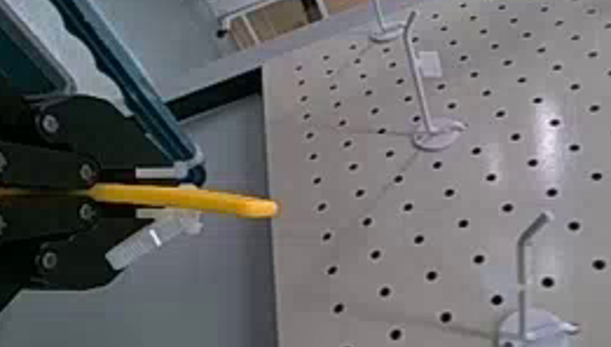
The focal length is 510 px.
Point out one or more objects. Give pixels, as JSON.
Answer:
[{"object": "yellow handle", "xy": [162, 200]}]

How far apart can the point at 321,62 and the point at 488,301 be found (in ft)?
1.04

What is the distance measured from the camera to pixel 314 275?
32.2cm

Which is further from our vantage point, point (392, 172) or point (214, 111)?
point (214, 111)

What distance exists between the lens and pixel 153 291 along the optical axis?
40.9 centimetres

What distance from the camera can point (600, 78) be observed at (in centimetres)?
34.4

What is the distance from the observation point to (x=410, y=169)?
0.35 m

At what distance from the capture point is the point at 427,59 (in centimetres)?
31.9

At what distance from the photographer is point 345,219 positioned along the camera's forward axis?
13.58 inches

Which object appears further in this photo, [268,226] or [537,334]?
[268,226]

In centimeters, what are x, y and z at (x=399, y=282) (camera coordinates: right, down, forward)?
(5.6, 6.4, 29.2)

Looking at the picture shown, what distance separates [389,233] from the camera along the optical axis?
0.32 m

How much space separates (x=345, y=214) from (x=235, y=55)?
1.226 ft

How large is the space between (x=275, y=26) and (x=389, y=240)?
14.103ft

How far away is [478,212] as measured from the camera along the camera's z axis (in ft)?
1.00

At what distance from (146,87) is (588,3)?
37.4 centimetres

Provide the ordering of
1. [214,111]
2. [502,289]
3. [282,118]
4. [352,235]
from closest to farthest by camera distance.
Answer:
[502,289] → [352,235] → [282,118] → [214,111]

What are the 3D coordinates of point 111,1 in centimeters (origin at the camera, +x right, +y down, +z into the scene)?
(-104.1, -94.1, 298.1)
